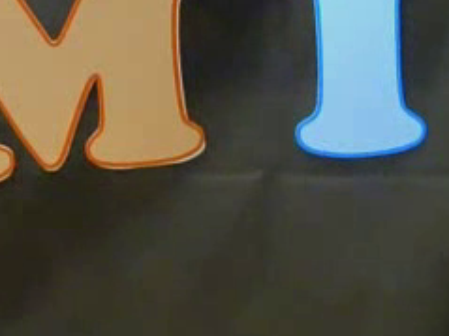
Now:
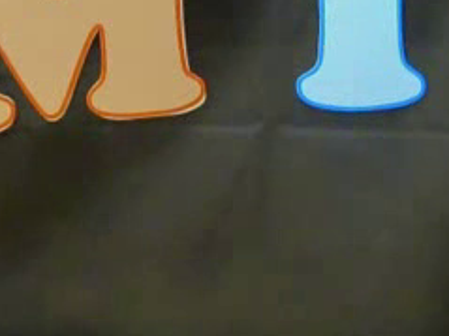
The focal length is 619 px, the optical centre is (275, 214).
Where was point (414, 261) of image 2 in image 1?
[417, 305]
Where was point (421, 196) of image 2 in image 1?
[423, 240]
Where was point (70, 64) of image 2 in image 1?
[68, 114]
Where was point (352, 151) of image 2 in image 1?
[353, 197]
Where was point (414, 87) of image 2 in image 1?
[414, 131]
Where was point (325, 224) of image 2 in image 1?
[328, 270]
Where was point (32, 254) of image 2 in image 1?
[36, 301]
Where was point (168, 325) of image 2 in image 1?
out of view
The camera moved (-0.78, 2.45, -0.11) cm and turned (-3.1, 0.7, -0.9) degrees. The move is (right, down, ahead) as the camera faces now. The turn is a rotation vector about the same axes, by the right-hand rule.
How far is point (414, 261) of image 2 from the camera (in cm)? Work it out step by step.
In image 1: (417, 305)
Lens distortion: too large to triangulate
Estimated depth ≈ 77.0 cm
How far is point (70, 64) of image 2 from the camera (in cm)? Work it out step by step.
In image 1: (68, 114)
Lens distortion: too large to triangulate
Estimated depth ≈ 68.9 cm
